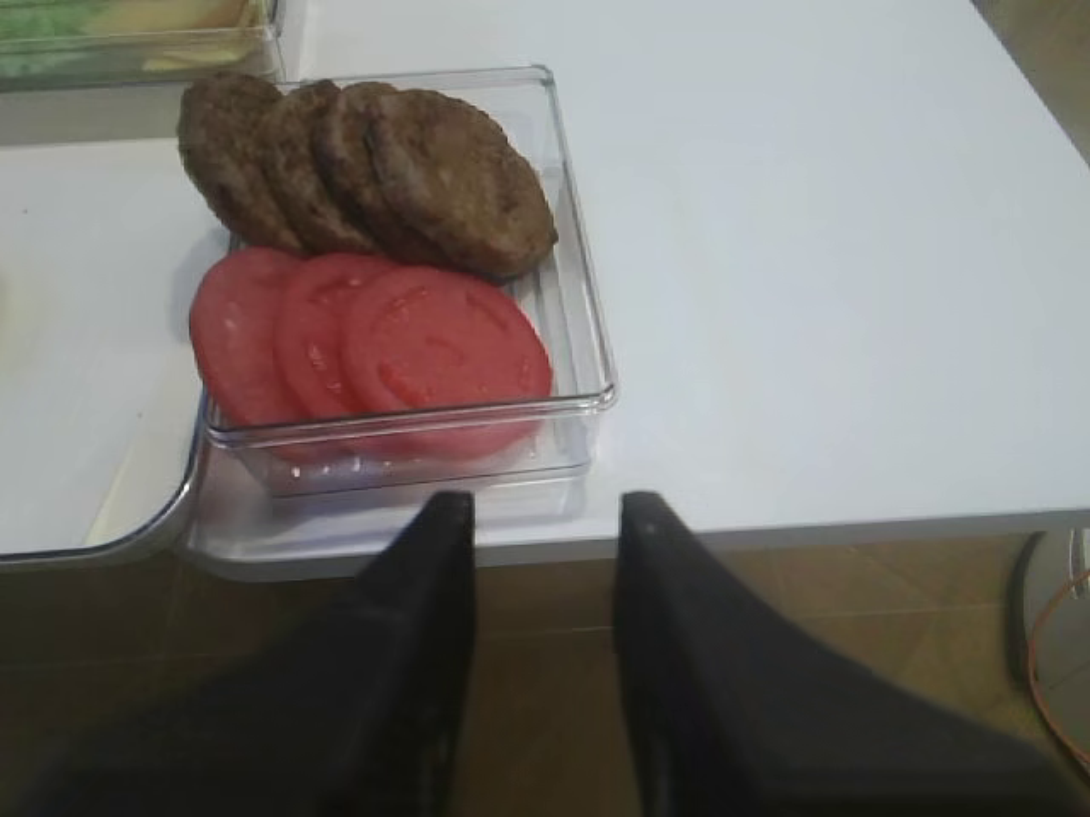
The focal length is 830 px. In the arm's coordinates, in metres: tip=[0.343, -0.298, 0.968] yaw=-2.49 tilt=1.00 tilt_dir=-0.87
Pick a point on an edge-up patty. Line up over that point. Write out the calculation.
Edge-up patty: at (343, 152)
Spot straight below the gripper: (579, 771)
Error right in the image ~ -0.085 m
Error up in the image ~ 0.208 m
Image right, in the arm's axes = (cos(yaw), sin(yaw)) = (cos(-2.49), sin(-2.49)) = (-0.795, -0.606)
Image up, in the arm's axes = (-sin(yaw), cos(yaw)) = (0.606, -0.795)
Move = error right * image right + error up * image up = -0.085 * (-0.795, -0.606) + 0.208 * (0.606, -0.795) = (0.194, -0.114) m
New position = tip + move = (0.343, -0.298) + (0.194, -0.114) = (0.537, -0.412) m
Distance to move = sqrt(0.194**2 + (-0.114)**2) = 0.225 m
Lined up before moving (within 0.02 m)? 0.225 >= 0.02, so no
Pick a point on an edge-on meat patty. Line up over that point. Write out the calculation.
Edge-on meat patty: at (324, 225)
Spot straight below the gripper: (579, 771)
Error right in the image ~ -0.091 m
Error up in the image ~ 0.180 m
Image right, in the arm's axes = (cos(yaw), sin(yaw)) = (cos(-2.49), sin(-2.49)) = (-0.795, -0.606)
Image up, in the arm's axes = (-sin(yaw), cos(yaw)) = (0.606, -0.795)
Move = error right * image right + error up * image up = -0.091 * (-0.795, -0.606) + 0.180 * (0.606, -0.795) = (0.181, -0.088) m
New position = tip + move = (0.343, -0.298) + (0.181, -0.088) = (0.524, -0.386) m
Distance to move = sqrt(0.181**2 + (-0.088)**2) = 0.201 m
Lined up before moving (within 0.02 m)? 0.201 >= 0.02, so no
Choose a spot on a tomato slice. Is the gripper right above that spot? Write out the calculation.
Tomato slice: at (319, 293)
Spot straight below the gripper: (579, 771)
Error right in the image ~ -0.090 m
Error up in the image ~ 0.151 m
Image right, in the arm's axes = (cos(yaw), sin(yaw)) = (cos(-2.49), sin(-2.49)) = (-0.795, -0.606)
Image up, in the arm's axes = (-sin(yaw), cos(yaw)) = (0.606, -0.795)
Move = error right * image right + error up * image up = -0.090 * (-0.795, -0.606) + 0.151 * (0.606, -0.795) = (0.163, -0.066) m
New position = tip + move = (0.343, -0.298) + (0.163, -0.066) = (0.506, -0.364) m
Distance to move = sqrt(0.163**2 + (-0.066)**2) = 0.176 m
Lined up (within 0.02 m)? 0.176 >= 0.02, so no
